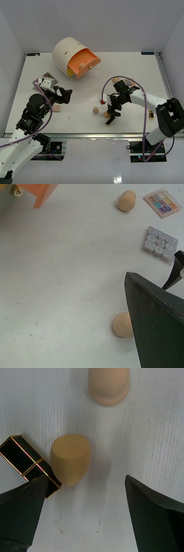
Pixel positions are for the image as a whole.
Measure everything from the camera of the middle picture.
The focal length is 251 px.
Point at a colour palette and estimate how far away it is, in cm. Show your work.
Position in the image: (162, 202)
Edges: (152, 192), (172, 214)
Size in pixels = sqrt((172 - 152)^2 + (214 - 192)^2) = 30 px
True size ≈ 7.4 cm
Depth = focal length * true size / size in pixels = 251 * 7.4 / 30 = 61.9 cm
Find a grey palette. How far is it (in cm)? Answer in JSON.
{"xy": [159, 242], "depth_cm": 53.0}
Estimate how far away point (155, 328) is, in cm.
10.0
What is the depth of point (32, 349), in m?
0.375
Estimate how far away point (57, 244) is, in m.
0.486
